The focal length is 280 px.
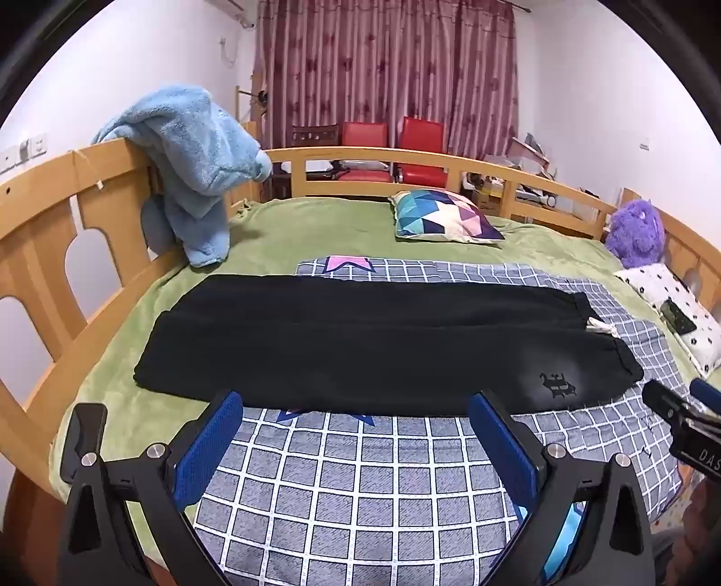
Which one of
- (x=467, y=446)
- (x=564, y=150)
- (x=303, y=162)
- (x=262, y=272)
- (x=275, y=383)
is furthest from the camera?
(x=564, y=150)

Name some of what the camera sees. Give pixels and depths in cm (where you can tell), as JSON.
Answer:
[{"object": "white drawstring", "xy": [599, 325]}, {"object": "wooden bed rail", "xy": [54, 225]}, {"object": "blue plush towel", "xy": [198, 162], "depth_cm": 46.7}, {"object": "green blanket", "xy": [315, 225], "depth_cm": 89.7}]

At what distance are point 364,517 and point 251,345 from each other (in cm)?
29.4

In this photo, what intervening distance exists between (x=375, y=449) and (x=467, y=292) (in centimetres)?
39.1

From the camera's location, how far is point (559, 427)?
30.1cm

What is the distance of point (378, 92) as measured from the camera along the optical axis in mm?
1755

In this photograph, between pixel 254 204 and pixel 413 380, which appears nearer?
pixel 413 380

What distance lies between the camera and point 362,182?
41.48 inches

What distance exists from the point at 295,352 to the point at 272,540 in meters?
0.27

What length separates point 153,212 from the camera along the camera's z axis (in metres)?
0.55

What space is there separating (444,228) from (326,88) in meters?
1.95

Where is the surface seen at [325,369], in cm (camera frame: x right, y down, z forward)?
(-4.3, 7.8, 37.9)

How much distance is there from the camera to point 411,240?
819 mm

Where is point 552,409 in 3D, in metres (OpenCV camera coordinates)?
(0.297, 0.144, 0.323)

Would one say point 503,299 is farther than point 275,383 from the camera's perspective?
Yes

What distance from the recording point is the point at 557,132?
58.26 inches

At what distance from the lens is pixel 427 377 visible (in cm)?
37.0

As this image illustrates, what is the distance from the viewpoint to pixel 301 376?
1.214 feet
